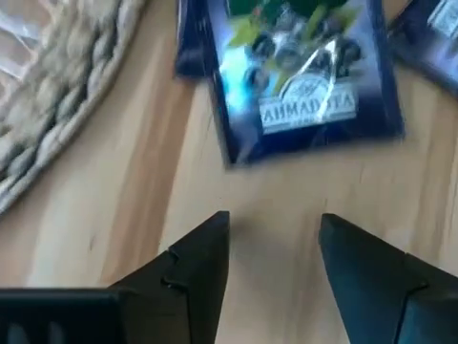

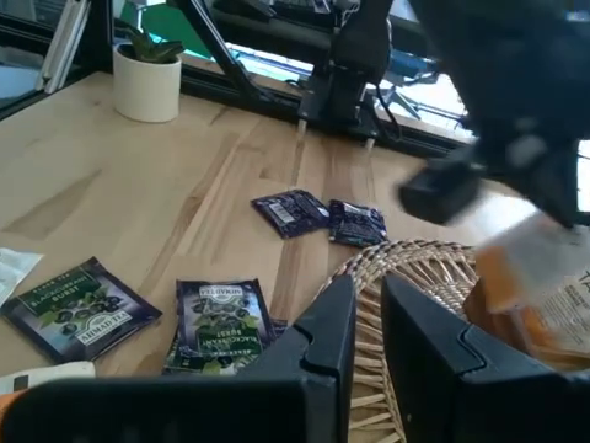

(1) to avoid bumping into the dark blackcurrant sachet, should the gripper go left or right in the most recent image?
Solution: right
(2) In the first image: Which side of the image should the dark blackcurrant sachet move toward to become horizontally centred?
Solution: left
